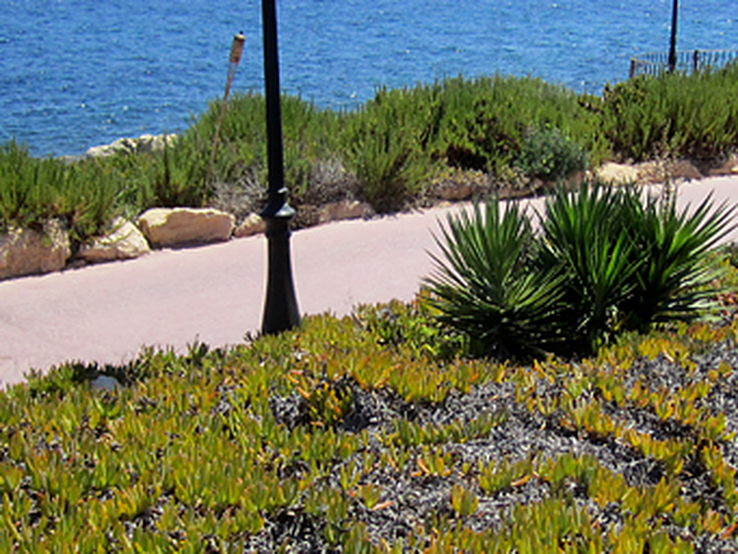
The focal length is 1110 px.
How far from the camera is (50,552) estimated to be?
3.42 metres

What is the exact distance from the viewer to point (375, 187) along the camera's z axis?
12.2m

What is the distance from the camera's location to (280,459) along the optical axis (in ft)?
13.8

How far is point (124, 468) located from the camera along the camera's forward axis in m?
4.12

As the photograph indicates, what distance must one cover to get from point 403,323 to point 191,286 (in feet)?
11.3

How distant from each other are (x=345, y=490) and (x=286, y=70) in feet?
137

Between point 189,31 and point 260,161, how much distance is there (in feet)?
175

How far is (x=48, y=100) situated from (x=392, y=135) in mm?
27732

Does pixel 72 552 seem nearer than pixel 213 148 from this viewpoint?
Yes

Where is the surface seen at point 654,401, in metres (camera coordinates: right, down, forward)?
(1.22, 0.53, 4.63)

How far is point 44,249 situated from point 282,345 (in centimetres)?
446

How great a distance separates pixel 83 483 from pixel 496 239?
2838mm

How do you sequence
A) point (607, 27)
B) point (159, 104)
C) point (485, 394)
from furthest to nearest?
1. point (607, 27)
2. point (159, 104)
3. point (485, 394)

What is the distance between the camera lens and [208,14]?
76.8 meters

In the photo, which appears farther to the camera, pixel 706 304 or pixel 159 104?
pixel 159 104

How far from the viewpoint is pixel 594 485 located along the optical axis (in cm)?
385

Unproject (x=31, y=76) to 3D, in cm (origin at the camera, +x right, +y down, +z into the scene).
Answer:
(-1280, -748, 4419)

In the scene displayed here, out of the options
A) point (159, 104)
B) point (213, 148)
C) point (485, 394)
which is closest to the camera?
point (485, 394)

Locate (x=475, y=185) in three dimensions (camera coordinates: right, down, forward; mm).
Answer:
(1212, -1023, 12719)

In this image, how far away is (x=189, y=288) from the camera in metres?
9.47

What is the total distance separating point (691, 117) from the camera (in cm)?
1426

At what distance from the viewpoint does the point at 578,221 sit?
624cm

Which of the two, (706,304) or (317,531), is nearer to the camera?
(317,531)
